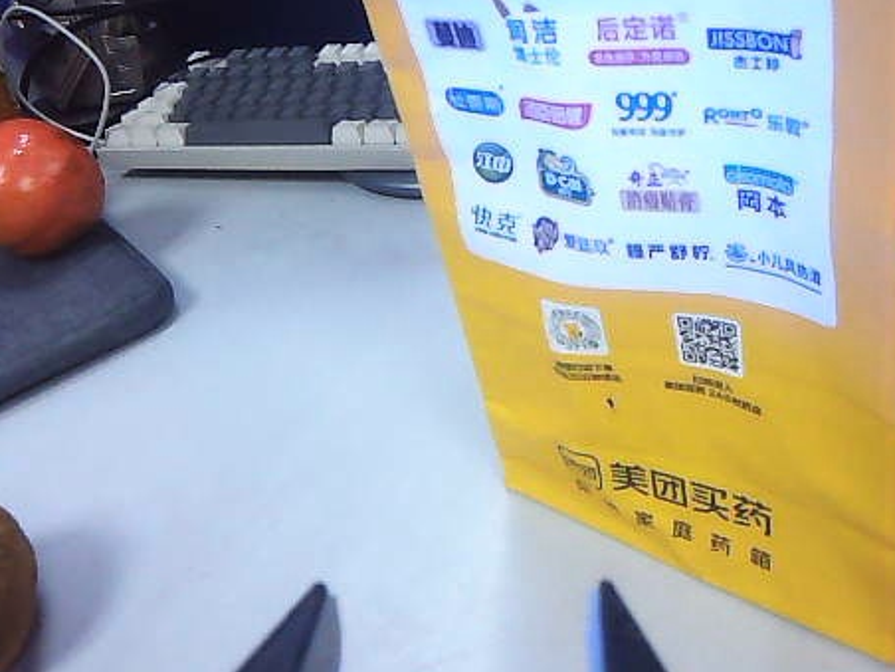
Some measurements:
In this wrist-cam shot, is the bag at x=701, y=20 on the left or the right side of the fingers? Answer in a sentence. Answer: To grasp the bag at x=701, y=20, the jaws have to slide right.
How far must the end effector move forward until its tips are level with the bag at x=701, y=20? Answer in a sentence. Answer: Along where the gripper points, the separation between its tips and the bag at x=701, y=20 is 12.9 cm.
